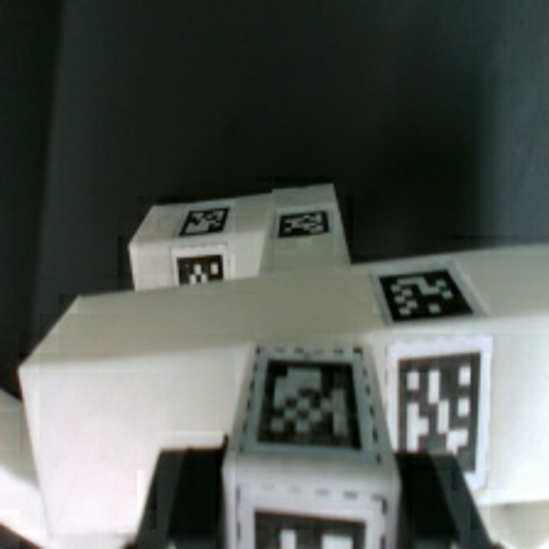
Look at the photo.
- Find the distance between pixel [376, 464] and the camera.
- 6.5 centimeters
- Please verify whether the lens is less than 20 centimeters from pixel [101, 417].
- Yes
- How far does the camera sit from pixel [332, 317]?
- 10.4 centimeters
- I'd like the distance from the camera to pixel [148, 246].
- 16.9 centimeters
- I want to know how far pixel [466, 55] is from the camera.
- 17.6 centimeters
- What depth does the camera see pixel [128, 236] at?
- 20.0 centimeters
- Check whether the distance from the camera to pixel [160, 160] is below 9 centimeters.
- No
